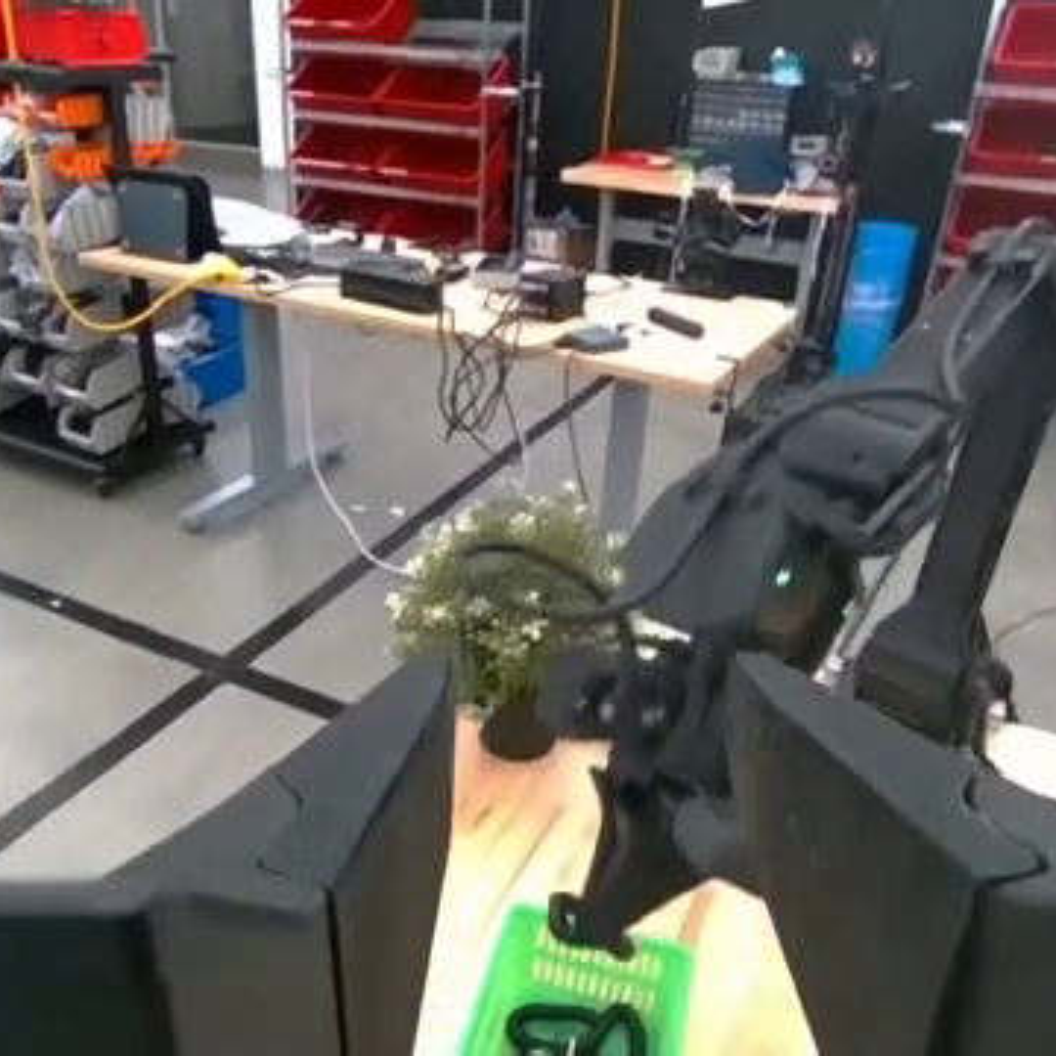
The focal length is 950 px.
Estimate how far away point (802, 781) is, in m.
0.084
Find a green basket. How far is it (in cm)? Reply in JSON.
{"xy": [544, 972], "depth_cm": 58.8}
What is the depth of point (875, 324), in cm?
430.4
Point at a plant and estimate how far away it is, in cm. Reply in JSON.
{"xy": [497, 643], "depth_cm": 68.2}
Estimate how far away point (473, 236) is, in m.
5.185
